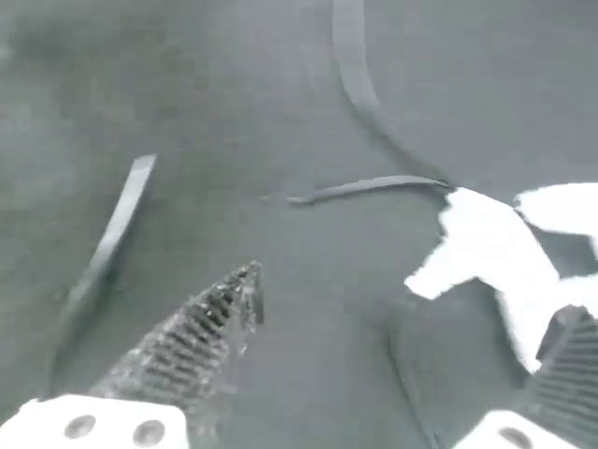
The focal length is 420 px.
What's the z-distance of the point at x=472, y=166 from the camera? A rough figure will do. 246 millimeters
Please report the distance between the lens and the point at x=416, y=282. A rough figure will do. 239 millimeters
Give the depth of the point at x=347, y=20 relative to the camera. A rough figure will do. 241 millimeters
